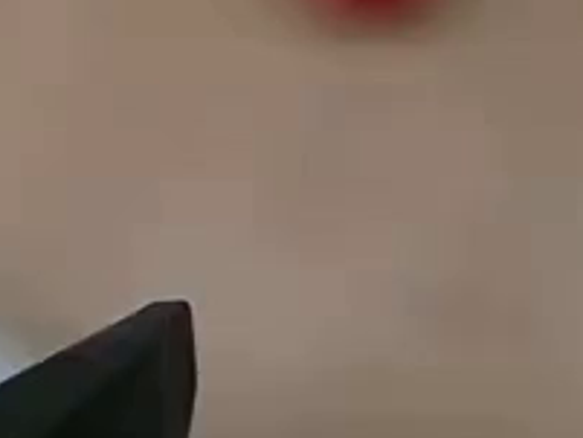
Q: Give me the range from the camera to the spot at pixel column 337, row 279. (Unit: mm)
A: 252 mm.
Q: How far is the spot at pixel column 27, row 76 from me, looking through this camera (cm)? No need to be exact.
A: Close to 26 cm.
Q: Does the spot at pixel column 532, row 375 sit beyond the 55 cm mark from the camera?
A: No.
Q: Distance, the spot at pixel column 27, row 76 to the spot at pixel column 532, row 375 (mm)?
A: I get 158 mm.
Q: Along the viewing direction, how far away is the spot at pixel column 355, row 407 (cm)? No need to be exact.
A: About 25 cm.
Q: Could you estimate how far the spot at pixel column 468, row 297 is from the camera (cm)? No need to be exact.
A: It's 25 cm away.
